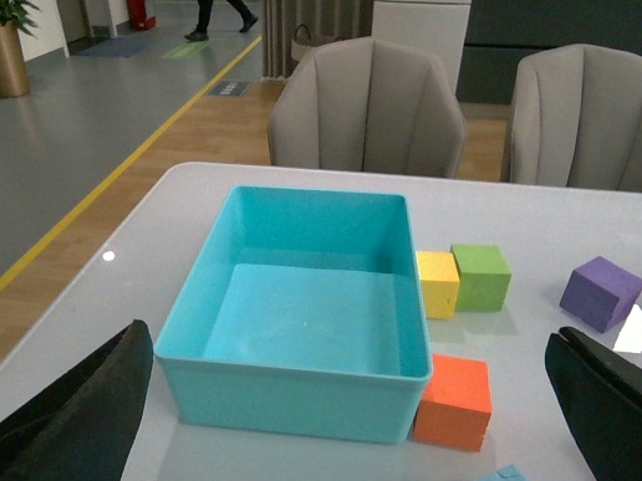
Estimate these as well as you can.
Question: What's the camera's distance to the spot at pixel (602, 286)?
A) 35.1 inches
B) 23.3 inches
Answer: B

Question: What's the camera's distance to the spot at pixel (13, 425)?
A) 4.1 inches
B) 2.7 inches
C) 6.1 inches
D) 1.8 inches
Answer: B

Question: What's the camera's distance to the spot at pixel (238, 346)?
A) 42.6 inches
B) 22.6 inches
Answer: B

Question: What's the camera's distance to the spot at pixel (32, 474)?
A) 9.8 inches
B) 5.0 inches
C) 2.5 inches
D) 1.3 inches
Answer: C

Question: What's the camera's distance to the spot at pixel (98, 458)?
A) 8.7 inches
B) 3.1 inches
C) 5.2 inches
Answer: B

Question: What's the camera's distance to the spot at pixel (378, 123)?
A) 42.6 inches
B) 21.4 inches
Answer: A

